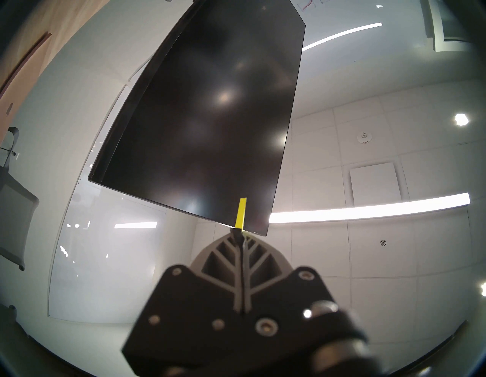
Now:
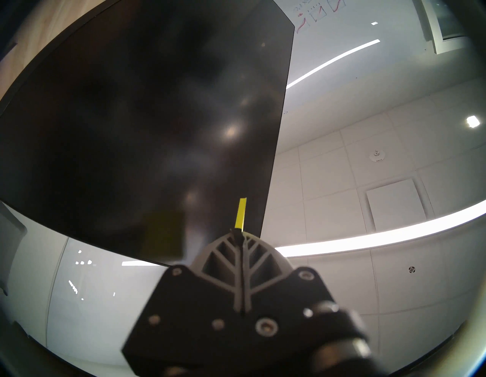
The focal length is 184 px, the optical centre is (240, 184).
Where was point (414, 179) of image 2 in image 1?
[395, 163]
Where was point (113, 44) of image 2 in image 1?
[187, 73]
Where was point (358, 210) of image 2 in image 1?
[340, 186]
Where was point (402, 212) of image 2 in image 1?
[380, 192]
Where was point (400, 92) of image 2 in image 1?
[395, 79]
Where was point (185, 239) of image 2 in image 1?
[234, 209]
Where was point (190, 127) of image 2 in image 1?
[236, 136]
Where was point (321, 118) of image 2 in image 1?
[317, 95]
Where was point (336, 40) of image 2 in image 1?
[340, 22]
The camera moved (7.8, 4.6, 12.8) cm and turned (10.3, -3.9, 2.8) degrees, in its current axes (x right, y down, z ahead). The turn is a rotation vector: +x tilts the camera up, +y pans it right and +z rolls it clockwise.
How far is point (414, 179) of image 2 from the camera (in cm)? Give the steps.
Same point in image 1: (395, 163)
Lens distortion: too large to triangulate
Estimated depth: about 147.5 cm
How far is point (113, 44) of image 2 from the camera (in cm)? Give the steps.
Same point in image 1: (187, 73)
Lens distortion: too large to triangulate
Estimated depth: about 17.6 cm
